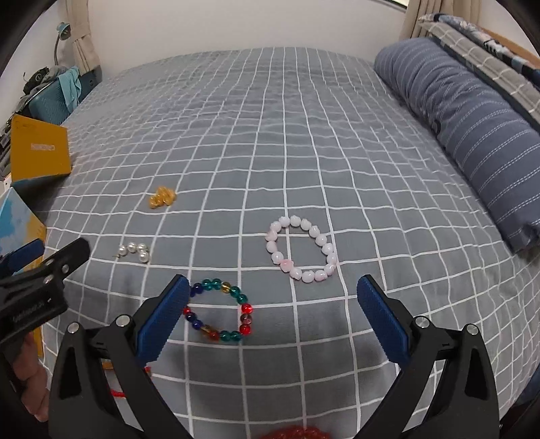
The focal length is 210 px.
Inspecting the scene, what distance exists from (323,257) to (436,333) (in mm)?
157

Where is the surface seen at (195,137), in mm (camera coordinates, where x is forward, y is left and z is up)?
(350, 150, 153)

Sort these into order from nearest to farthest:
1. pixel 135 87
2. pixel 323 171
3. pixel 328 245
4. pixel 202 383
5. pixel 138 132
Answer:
pixel 202 383 < pixel 328 245 < pixel 323 171 < pixel 138 132 < pixel 135 87

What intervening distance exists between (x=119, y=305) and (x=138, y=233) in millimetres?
91

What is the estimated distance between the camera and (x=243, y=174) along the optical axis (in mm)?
283

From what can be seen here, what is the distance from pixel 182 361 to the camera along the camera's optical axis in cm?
13.8

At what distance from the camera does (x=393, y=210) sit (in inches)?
9.87

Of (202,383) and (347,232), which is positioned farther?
(347,232)

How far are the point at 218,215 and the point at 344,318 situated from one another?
0.174m

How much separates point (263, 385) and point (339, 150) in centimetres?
35.0

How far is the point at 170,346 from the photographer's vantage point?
144 mm

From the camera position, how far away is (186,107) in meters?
0.444

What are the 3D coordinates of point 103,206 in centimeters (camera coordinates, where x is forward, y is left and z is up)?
(23.8, 26.4, 2.1)

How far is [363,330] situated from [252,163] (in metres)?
0.261

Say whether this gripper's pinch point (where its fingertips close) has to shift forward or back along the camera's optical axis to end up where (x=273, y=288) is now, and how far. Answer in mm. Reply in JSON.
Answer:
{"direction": "forward", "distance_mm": 57}

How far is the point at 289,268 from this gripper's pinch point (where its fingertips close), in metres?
0.068

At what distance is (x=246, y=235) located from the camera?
21.9cm

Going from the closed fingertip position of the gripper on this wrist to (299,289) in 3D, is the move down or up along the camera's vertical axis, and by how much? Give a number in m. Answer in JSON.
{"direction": "down", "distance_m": 0.029}

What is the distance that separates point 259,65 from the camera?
2.047ft

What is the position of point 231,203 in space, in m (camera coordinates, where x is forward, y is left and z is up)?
(0.248, 0.054, 0.019)

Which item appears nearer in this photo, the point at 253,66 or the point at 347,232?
the point at 347,232

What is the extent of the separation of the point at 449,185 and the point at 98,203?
62.2 centimetres

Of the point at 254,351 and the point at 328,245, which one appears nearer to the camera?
the point at 254,351

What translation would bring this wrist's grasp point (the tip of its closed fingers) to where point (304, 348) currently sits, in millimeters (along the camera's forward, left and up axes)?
(25, -24, -75)

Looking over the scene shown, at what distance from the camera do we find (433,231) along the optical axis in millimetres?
223

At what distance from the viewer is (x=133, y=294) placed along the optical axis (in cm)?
16.7

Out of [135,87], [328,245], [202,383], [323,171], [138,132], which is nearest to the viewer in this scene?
[202,383]
